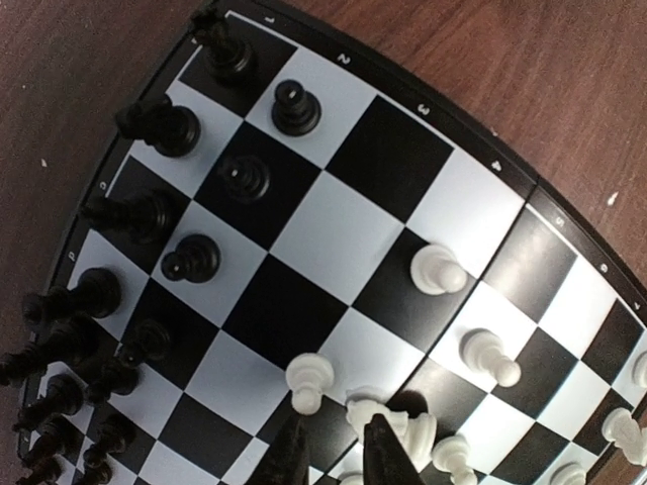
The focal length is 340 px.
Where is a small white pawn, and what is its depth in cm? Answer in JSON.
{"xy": [308, 374], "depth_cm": 10.4}
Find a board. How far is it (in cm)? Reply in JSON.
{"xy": [396, 174], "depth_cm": 10.6}
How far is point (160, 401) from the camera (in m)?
0.113
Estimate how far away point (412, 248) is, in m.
0.108
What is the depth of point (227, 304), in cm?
10.9
